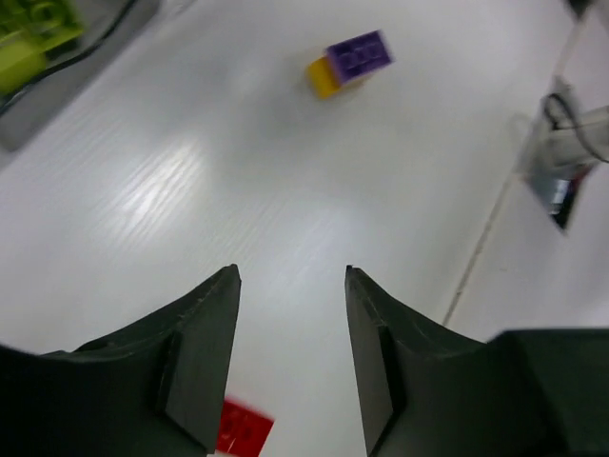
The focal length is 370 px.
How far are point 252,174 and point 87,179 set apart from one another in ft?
0.387

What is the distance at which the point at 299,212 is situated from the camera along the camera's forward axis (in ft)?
1.056

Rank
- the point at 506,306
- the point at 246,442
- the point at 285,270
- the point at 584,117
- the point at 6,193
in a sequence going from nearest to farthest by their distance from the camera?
the point at 6,193 → the point at 246,442 → the point at 285,270 → the point at 506,306 → the point at 584,117

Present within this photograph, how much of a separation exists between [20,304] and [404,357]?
0.825 feet

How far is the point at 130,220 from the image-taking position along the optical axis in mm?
257

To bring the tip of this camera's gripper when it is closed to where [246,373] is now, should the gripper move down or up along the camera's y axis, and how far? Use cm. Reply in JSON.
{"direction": "down", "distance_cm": 9.3}

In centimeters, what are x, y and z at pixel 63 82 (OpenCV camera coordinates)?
(-16.3, -9.7, 24.5)

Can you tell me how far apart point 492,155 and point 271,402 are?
381mm

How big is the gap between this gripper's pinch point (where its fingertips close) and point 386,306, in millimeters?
57

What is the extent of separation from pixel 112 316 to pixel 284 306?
0.126 metres

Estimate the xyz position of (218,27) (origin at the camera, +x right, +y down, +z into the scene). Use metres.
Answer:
(-0.073, -0.165, 0.303)

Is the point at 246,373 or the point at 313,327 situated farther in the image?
the point at 313,327

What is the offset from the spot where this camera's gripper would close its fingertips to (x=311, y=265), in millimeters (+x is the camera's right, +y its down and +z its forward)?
(10, 13, 173)

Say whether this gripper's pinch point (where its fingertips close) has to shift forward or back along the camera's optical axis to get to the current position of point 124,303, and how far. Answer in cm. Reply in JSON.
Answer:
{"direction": "forward", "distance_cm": 10.1}

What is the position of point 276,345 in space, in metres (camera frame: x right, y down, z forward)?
(-0.026, 0.093, 0.300)

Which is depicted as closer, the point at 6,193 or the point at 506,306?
the point at 6,193

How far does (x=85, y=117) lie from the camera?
250mm

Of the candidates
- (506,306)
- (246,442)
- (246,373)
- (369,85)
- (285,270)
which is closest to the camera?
(246,442)

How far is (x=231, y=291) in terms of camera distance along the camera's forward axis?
0.135 m

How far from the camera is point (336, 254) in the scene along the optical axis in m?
0.335

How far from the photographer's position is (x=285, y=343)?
0.995ft

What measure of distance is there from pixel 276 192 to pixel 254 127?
0.188 ft

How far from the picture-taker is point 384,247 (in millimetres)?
363

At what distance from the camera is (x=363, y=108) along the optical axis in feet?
1.207

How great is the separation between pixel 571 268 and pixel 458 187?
237 mm

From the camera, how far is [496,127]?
46.8 cm

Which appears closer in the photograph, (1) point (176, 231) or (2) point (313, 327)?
(1) point (176, 231)
